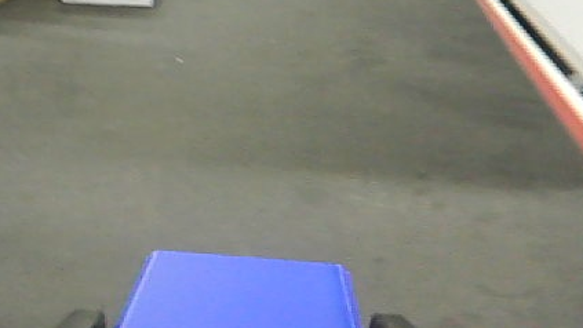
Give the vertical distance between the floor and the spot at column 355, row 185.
0.00 metres

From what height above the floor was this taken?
0.33 metres

